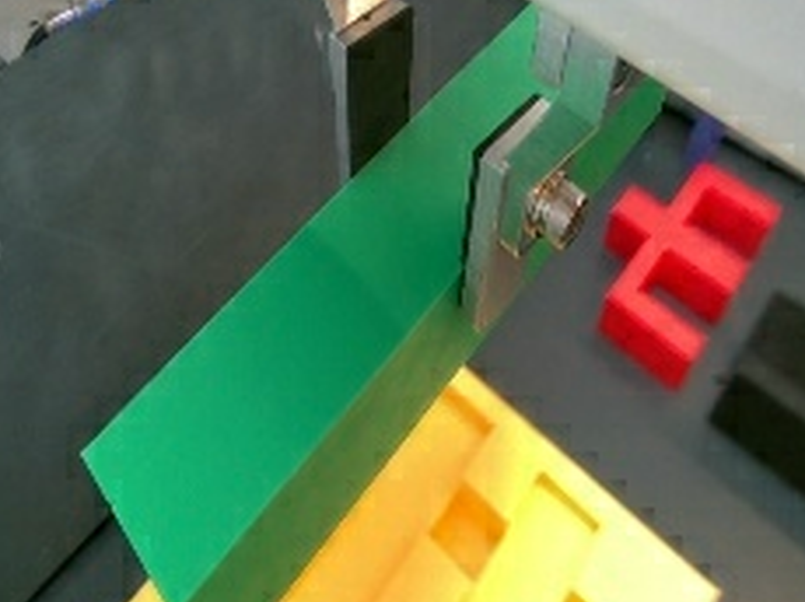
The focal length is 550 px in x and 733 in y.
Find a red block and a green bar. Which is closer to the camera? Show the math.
Red block: pixel (698, 246), depth ≈ 42.1 cm
Green bar: pixel (246, 453), depth ≈ 12.4 cm
Comparison: 12.4 < 42.1
Answer: green bar
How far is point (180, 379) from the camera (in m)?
0.13
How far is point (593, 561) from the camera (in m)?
0.29
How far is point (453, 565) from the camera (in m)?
0.29
